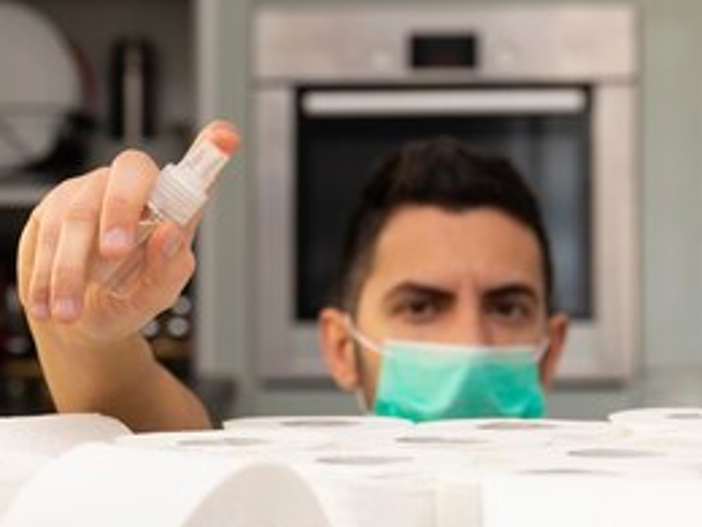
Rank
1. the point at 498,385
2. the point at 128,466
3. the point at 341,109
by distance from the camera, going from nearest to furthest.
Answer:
the point at 128,466
the point at 498,385
the point at 341,109

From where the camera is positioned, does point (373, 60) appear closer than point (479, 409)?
No

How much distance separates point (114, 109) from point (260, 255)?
0.59 meters

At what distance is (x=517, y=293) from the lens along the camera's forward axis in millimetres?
1926

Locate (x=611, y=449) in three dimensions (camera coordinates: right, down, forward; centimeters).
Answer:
(11, 8, 86)

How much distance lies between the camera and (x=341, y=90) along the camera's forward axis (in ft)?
11.2

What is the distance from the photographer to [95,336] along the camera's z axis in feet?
3.86

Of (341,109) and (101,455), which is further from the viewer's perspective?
(341,109)

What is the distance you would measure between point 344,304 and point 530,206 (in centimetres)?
22

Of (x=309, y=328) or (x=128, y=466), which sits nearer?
(x=128, y=466)

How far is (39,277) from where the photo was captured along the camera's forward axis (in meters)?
1.03

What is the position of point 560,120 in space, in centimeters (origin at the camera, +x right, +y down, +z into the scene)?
(35, -24, 339)

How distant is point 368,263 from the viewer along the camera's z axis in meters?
1.99

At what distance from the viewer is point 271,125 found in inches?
132

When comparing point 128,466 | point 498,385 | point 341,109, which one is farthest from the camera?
point 341,109

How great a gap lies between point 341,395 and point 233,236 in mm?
320

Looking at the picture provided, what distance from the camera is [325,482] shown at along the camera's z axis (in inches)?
31.0

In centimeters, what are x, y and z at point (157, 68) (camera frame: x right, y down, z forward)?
(-37, -38, 390)

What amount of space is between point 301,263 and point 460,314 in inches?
58.6

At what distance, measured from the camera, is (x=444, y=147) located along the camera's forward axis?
2.03 metres

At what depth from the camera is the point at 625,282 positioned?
338cm

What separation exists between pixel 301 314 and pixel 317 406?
0.51 feet

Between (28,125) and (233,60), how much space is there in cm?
42
